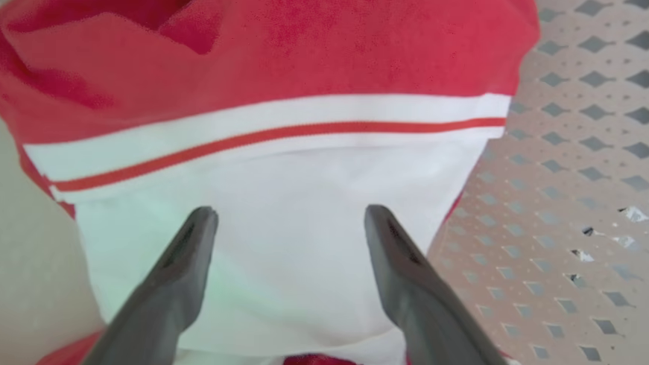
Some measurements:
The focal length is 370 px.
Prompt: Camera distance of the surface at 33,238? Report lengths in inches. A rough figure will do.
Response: 7 in from the camera.

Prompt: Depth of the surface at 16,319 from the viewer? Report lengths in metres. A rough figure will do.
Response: Maybe 0.16 m.

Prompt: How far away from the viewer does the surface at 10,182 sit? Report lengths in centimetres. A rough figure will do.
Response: The depth is 15 cm.

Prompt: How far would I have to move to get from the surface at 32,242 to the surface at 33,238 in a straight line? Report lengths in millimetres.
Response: Approximately 2 mm.

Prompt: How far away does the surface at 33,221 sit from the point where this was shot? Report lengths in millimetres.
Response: The depth is 164 mm.

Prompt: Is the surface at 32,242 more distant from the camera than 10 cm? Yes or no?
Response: Yes.

